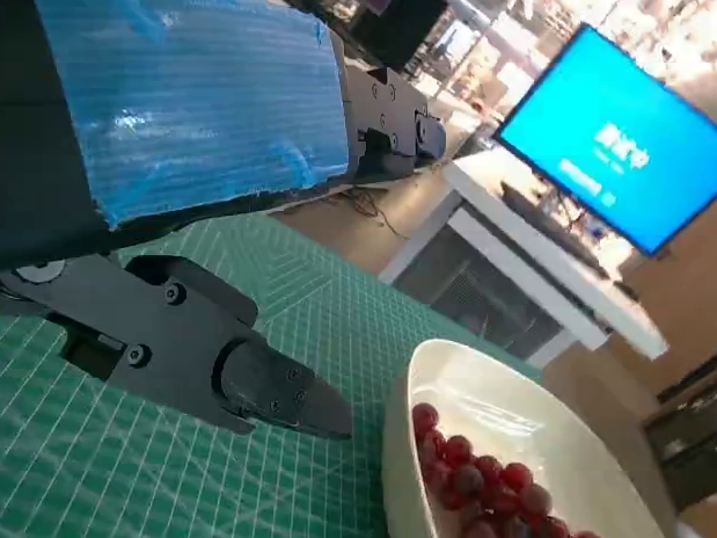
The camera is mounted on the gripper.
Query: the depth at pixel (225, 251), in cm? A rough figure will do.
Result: 34 cm
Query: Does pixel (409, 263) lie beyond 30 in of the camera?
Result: yep
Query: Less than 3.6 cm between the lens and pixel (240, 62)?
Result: nope
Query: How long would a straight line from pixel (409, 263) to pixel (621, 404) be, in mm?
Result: 2106 mm
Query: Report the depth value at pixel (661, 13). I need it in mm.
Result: 4007 mm
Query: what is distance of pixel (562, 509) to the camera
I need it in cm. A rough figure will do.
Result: 34 cm
